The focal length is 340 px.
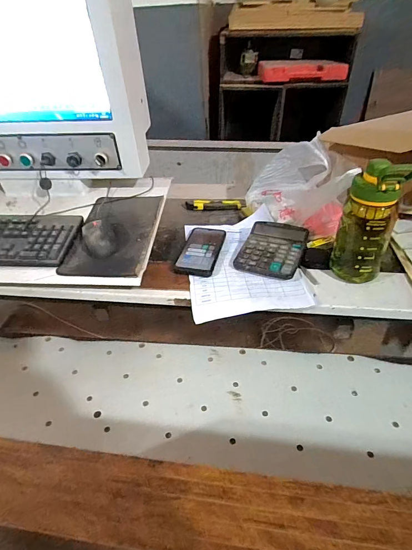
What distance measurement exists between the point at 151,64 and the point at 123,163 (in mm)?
936

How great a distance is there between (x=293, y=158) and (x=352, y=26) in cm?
87.6

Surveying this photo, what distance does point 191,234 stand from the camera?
28.82 inches

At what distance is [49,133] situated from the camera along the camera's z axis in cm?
69.1

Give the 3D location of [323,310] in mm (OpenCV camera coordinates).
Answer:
(195, 60, 558)

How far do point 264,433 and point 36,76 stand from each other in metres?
0.75

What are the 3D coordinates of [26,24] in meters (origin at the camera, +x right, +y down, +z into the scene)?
(-0.306, -0.427, 0.571)

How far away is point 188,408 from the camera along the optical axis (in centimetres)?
55.6

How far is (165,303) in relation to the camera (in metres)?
0.60

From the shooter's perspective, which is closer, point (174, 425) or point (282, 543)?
point (282, 543)

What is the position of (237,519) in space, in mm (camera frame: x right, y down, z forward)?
(24, 182, 250)

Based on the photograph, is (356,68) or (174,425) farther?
(356,68)

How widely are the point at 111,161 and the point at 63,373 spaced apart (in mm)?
437

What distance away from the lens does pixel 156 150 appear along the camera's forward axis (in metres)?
1.28

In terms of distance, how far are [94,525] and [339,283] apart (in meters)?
0.50

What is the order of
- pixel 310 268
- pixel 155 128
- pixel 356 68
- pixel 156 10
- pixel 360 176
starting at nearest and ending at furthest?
pixel 360 176, pixel 310 268, pixel 156 10, pixel 155 128, pixel 356 68

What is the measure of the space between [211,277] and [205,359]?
0.506 ft

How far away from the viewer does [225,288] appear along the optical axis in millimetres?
598

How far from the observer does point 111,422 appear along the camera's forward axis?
1.776 ft

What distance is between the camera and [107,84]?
0.61 metres

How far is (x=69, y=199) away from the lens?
0.76 m

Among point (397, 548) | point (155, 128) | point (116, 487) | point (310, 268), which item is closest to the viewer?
point (397, 548)

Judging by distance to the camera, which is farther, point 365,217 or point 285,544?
point 365,217
